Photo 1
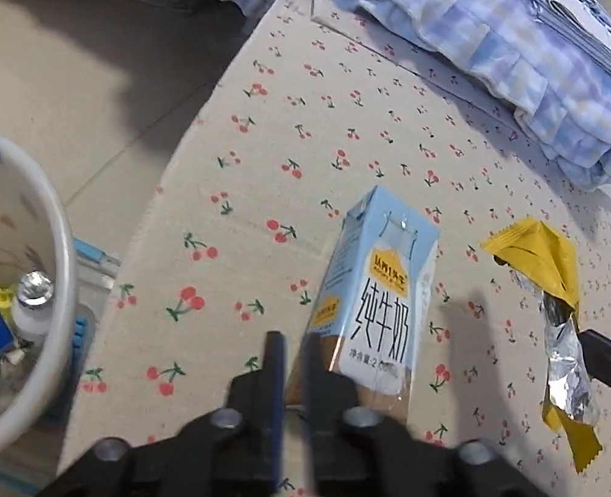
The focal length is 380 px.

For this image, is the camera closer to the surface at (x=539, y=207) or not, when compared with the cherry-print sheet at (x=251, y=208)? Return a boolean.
false
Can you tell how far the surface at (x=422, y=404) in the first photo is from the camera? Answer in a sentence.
By my estimate, the surface at (x=422, y=404) in the first photo is 20 cm from the camera.
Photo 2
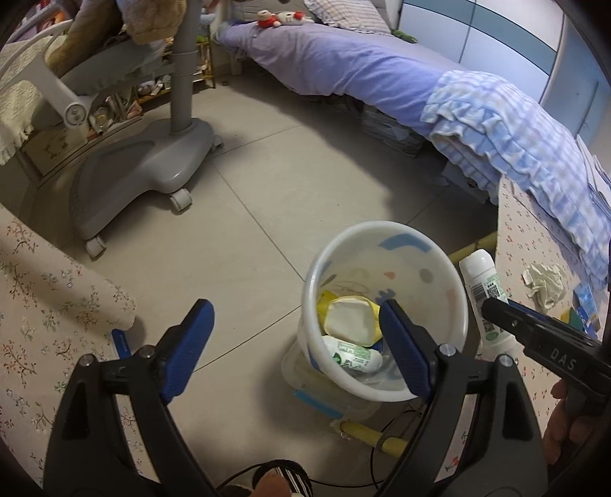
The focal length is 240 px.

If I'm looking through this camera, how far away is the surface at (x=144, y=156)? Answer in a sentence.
The distance from the camera to the surface at (x=144, y=156) is 61 cm.
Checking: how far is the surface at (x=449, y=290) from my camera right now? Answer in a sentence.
From the viewpoint of this photo, the surface at (x=449, y=290) is 23 cm away.
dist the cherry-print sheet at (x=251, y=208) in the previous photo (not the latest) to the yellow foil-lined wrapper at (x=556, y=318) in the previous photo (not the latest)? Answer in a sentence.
The distance separating the cherry-print sheet at (x=251, y=208) in the previous photo (not the latest) and the yellow foil-lined wrapper at (x=556, y=318) in the previous photo (not the latest) is roughly 17 cm.
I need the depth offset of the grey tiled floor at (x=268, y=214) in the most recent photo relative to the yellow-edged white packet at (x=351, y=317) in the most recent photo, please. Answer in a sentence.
The range offset of the grey tiled floor at (x=268, y=214) in the most recent photo beyond the yellow-edged white packet at (x=351, y=317) in the most recent photo is 34 cm.
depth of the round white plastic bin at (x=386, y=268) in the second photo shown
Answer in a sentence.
The round white plastic bin at (x=386, y=268) in the second photo shown lies at roughly 31 cm from the camera.
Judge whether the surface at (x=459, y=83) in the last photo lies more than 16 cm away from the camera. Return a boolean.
true
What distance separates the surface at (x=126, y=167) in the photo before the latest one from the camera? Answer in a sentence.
The surface at (x=126, y=167) in the photo before the latest one lies at roughly 52 cm from the camera.
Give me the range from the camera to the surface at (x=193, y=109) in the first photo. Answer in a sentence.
The scene depth at the surface at (x=193, y=109) in the first photo is 63 cm.
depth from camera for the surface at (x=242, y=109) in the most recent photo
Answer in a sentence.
From where the picture was taken, the surface at (x=242, y=109) in the most recent photo is about 99 cm away.
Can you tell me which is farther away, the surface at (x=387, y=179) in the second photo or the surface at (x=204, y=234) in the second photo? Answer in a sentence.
Measured from the camera, the farther of the surface at (x=387, y=179) in the second photo and the surface at (x=204, y=234) in the second photo is the surface at (x=387, y=179) in the second photo.
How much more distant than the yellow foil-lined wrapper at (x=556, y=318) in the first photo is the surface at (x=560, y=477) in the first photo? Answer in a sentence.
From the camera, the surface at (x=560, y=477) in the first photo is more distant than the yellow foil-lined wrapper at (x=556, y=318) in the first photo by 7 cm.
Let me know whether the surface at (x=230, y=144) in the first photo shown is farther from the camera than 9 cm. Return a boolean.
true
